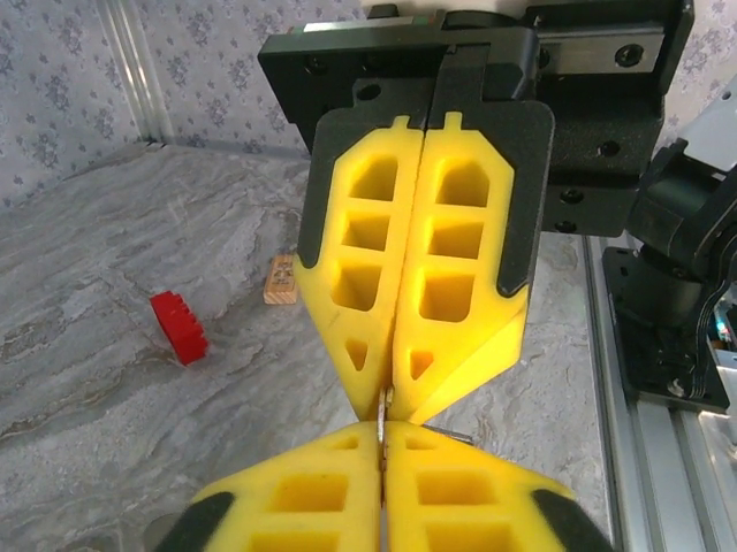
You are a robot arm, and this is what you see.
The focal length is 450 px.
Robot, how far forward along the gripper's pointing direction is the red block seen at (179, 327) from your fingertips? Round it. Answer: About 0.24m
How much lateral travel brings the tool tip in line with the red block seen at (179, 327)? Round it. Answer: 0.16m left
